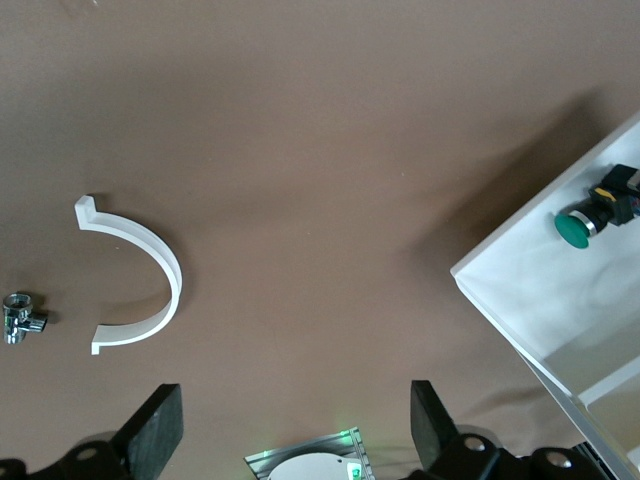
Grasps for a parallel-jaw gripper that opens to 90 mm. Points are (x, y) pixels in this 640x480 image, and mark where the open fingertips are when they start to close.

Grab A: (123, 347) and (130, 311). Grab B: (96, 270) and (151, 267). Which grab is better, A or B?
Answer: A

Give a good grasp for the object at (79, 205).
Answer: [[163, 281], [191, 283]]

